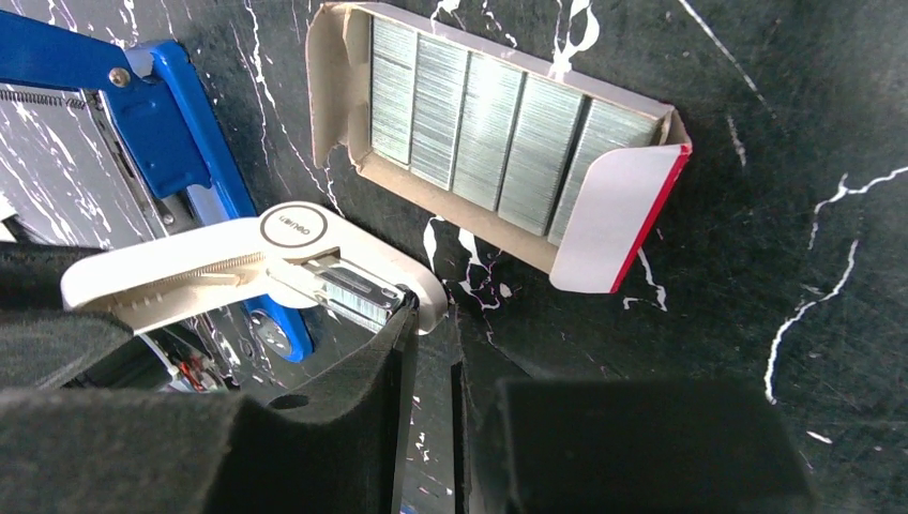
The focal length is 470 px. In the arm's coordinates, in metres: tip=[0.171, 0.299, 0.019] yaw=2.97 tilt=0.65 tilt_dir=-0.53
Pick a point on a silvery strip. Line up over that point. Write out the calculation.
Silvery strip: pixel (359, 293)
Where the gripper would land: (430, 316)
Error right in the image ~ -0.018 m
Error up in the image ~ 0.009 m
Image right, in the arm's axes = (cos(yaw), sin(yaw)) = (cos(2.97), sin(2.97)) = (-0.985, 0.171)
Image up, in the arm's axes = (-sin(yaw), cos(yaw)) = (-0.171, -0.985)
Move = error right * image right + error up * image up = -0.018 * (-0.985, 0.171) + 0.009 * (-0.171, -0.985) = (0.016, -0.012) m
Goal = tip + move = (0.171, 0.299) + (0.016, -0.012) = (0.187, 0.287) m
Length of the move = sqrt(0.016**2 + (-0.012)**2) = 0.02000 m
Lined up before the move (within 0.02 m)? 0.02000 >= 0.02, so no
